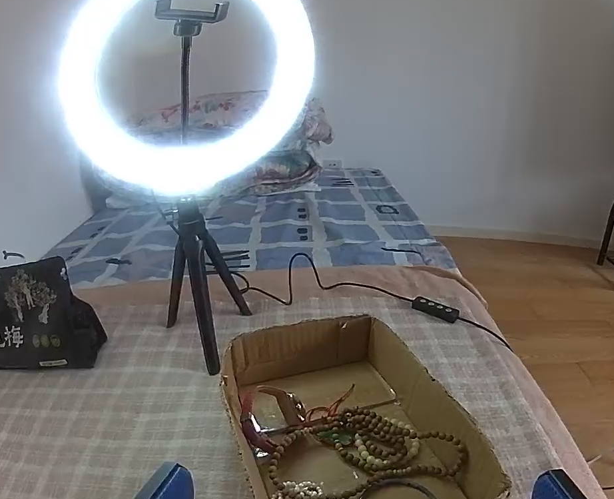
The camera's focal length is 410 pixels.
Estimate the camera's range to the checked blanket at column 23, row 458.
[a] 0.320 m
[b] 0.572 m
a

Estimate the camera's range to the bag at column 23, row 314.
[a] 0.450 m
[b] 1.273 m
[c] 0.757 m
a

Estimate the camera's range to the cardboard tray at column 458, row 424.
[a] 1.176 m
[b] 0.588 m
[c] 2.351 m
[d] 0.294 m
d

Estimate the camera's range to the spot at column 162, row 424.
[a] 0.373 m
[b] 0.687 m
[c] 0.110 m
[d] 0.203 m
a

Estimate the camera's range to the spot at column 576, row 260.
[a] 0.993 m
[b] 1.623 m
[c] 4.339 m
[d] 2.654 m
b

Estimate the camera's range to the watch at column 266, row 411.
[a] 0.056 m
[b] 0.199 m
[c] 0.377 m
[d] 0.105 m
c

